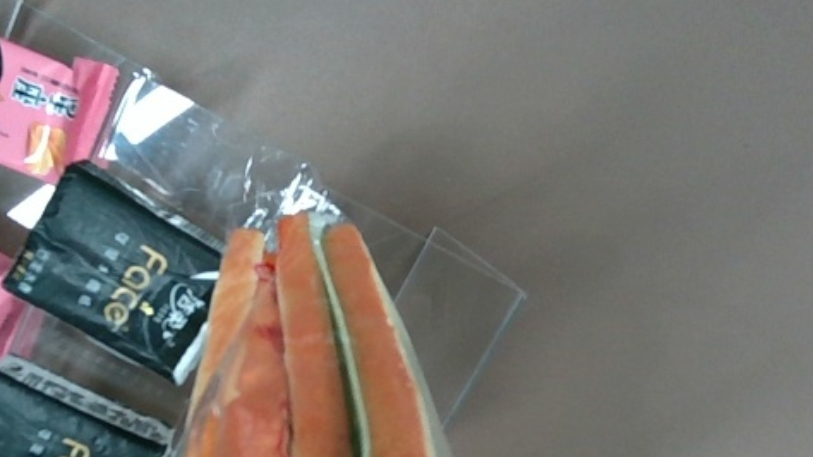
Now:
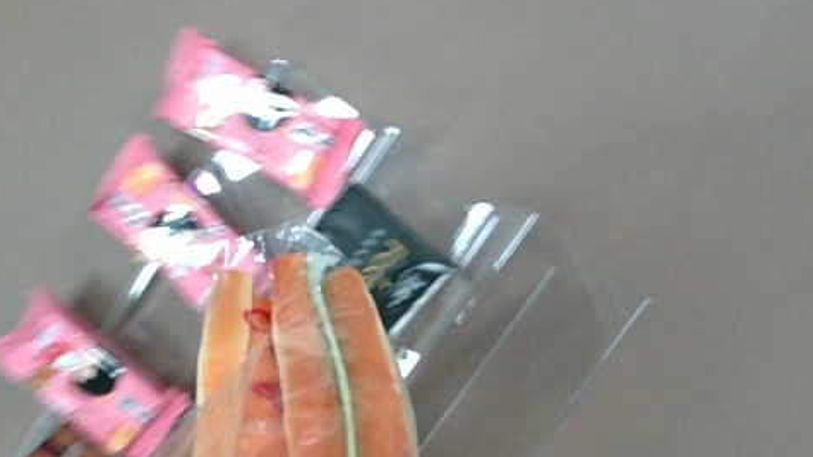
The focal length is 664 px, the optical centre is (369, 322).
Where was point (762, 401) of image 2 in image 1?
[716, 362]
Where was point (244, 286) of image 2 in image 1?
moved
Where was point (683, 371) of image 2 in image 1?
[615, 339]
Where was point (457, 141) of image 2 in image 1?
[279, 77]
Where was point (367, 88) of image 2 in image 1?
[146, 17]
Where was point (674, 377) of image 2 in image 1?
[604, 347]
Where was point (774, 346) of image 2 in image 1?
[726, 293]
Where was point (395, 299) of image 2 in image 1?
[163, 333]
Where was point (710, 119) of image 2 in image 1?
[620, 4]
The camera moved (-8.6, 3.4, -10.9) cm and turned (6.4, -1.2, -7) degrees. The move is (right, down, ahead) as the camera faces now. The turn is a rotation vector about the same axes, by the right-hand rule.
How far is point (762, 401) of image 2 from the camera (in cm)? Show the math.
Match in image 1: (716, 362)
Lens distortion: small
Without the rotation = (716, 362) rotated by (-6.4, 1.2, 7) degrees = (728, 482)
Disparity in y = 482 − 401 = 81 px
Pixels from centre = 482 − 322 = 160 px
Depth = (focal length × move down − pixels from centre × move ahead) ÷ disparity = (664 × 3.4 − 160 × (-10.9)) ÷ 81 = (2257.6 − (-1744)) ÷ 81 = 4001.6 ÷ 81 = 49.4 cm
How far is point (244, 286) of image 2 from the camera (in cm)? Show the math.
Match in image 1: it moved, so can't triangulate
Estimated depth ≈ 16.1 cm
